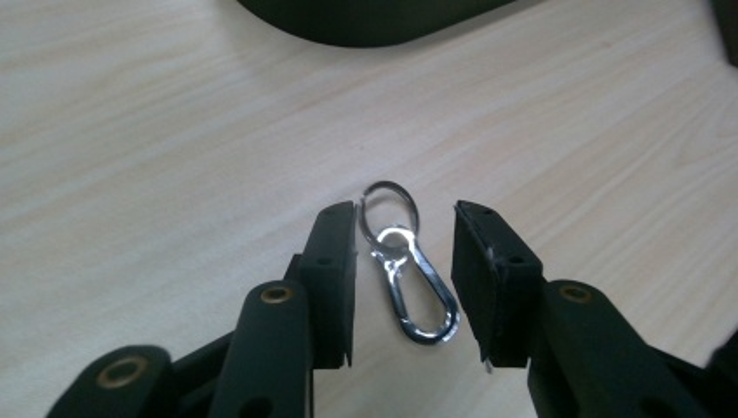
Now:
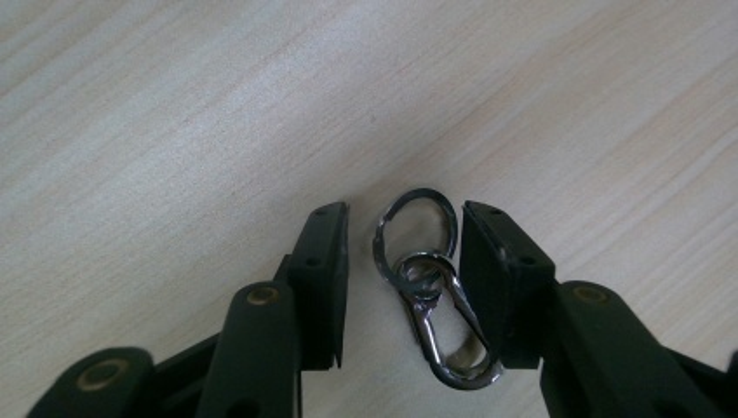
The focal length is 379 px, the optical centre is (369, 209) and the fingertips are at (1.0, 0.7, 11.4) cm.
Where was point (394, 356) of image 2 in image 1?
[369, 318]
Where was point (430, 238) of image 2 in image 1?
[395, 214]
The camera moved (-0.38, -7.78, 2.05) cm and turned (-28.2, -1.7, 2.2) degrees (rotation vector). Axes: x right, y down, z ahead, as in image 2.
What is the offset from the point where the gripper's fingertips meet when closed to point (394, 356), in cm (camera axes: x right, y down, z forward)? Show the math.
Same point in image 1: (369, 318)
Lens distortion: small
Corrected for the turn = (369, 318) rotated by (28.2, 1.7, -2.2) degrees = (381, 127)
Parallax in y = 127 - 356 = -229 px
Pixels from centre = 127 - 209 = -82 px
Depth = (focal length * move down - pixels from centre * move ahead) / parallax = (379 * (-7.78) - (-82) * 2.05) / (-229) = (-2948.62 - (-168.1)) / (-229) = -2780.52 / (-229) = 12.1 cm
Right of the camera = (x - centre x) * depth / focal length = (394 - 369) * 12.1 / 379 = 0.8 cm
Down from the camera = (y - centre y) * depth / focal length = (356 - 209) * 12.1 / 379 = 4.7 cm
Offset = (right, down, depth) - fingertips = (0.8, 4.7, 12.1) - (1.0, 0.7, 11.4) = (-0.2, 4.0, 0.7) cm
Between the fingers? no
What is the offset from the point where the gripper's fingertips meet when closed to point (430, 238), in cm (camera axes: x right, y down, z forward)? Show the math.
Same point in image 1: (395, 214)
Lens distortion: small
Corrected for the turn = (395, 214) rotated by (28.2, 1.7, -2.2) degrees = (407, 10)
Parallax in y = 10 - 238 = -228 px
Pixels from centre = 10 - 209 = -199 px
Depth = (focal length * move down - pixels from centre * move ahead) / parallax = (379 * (-7.78) - (-199) * 2.05) / (-228) = (-2948.62 - (-407.95)) / (-228) = -2540.67 / (-228) = 11.1 cm
Right of the camera = (x - centre x) * depth / focal length = (430 - 369) * 11.1 / 379 = 1.8 cm
Down from the camera = (y - centre y) * depth / focal length = (238 - 209) * 11.1 / 379 = 0.8 cm
Offset = (right, down, depth) - fingertips = (1.8, 0.8, 11.1) - (1.0, 0.7, 11.4) = (0.8, 0.1, -0.3) cm
Between the fingers? yes
